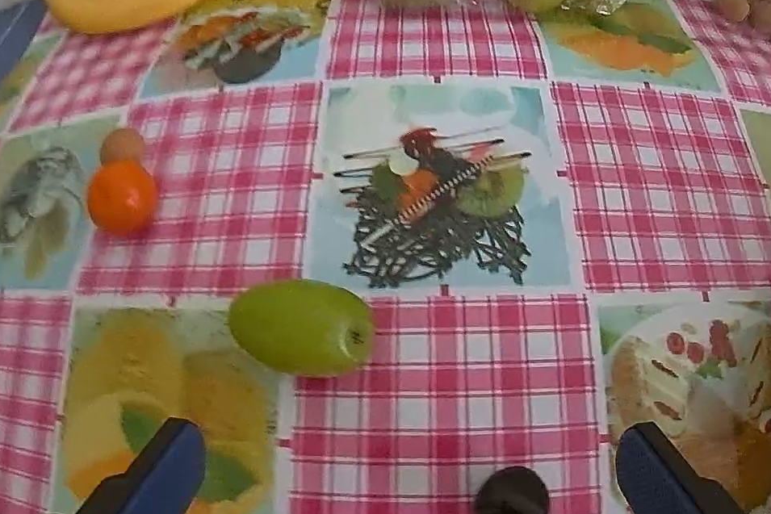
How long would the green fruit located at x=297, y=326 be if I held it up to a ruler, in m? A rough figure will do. 0.06 meters
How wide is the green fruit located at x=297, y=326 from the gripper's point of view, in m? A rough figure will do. 0.03 meters
